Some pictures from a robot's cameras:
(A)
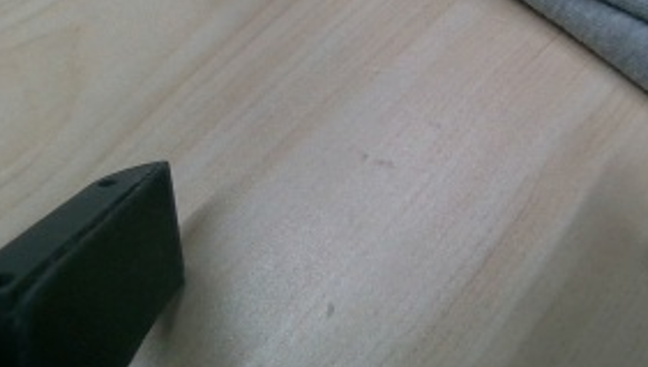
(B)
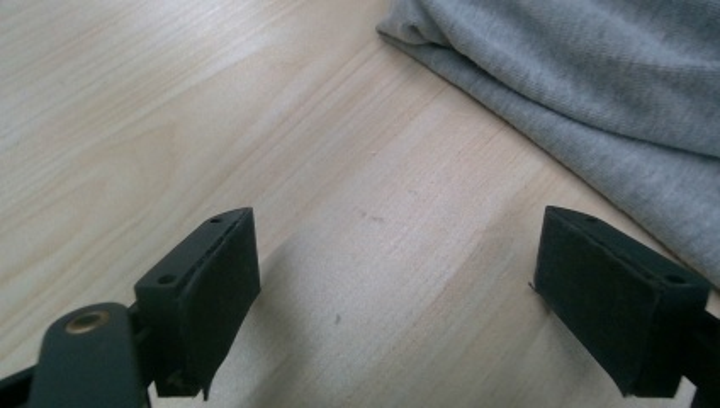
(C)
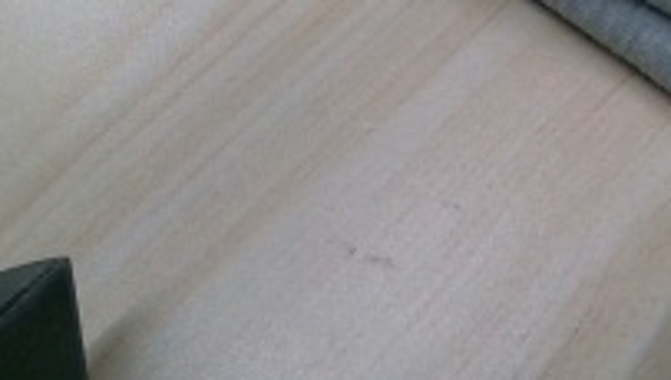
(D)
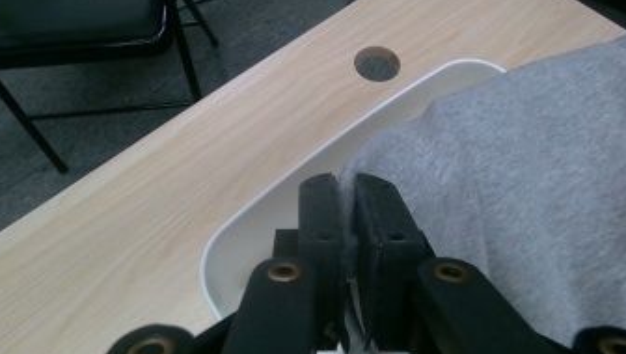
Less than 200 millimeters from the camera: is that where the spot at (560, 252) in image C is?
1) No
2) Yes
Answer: 2) Yes
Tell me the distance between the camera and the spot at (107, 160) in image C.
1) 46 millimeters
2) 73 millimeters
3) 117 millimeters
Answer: 3) 117 millimeters
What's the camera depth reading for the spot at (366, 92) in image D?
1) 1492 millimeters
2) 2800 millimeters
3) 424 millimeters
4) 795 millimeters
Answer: 3) 424 millimeters
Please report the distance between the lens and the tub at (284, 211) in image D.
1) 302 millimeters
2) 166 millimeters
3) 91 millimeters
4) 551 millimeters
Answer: 1) 302 millimeters
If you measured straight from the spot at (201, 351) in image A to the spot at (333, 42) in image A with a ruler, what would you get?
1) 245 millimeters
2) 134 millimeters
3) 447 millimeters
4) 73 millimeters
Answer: 4) 73 millimeters
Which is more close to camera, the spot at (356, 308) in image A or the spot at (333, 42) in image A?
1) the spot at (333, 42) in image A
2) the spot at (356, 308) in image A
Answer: 2) the spot at (356, 308) in image A
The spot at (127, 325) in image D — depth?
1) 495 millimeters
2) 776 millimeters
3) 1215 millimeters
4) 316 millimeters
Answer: 4) 316 millimeters
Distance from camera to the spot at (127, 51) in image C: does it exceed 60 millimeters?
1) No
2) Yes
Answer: 2) Yes
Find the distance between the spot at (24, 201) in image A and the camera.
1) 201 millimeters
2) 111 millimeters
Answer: 2) 111 millimeters
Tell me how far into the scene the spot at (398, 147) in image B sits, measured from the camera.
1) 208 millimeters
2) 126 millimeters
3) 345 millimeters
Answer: 2) 126 millimeters
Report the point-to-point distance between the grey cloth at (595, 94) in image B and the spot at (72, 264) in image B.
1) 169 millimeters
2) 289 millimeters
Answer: 1) 169 millimeters
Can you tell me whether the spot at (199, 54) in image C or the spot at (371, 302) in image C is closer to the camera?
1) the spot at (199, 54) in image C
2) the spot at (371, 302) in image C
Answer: 2) the spot at (371, 302) in image C
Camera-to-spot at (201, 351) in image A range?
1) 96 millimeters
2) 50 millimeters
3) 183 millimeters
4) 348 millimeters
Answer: 1) 96 millimeters
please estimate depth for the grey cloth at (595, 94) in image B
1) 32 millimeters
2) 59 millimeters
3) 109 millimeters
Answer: 3) 109 millimeters
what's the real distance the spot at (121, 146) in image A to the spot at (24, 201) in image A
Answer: 22 millimeters
